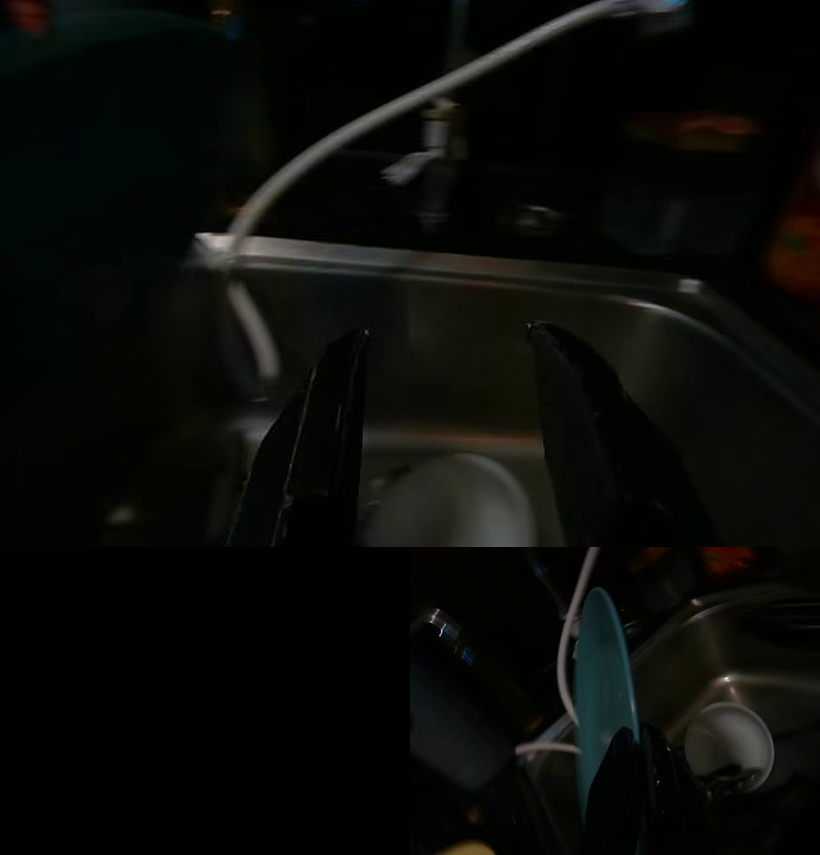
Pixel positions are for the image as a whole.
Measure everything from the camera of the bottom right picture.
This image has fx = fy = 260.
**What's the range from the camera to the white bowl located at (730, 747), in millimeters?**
457mm

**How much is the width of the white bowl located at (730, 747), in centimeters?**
14.7cm

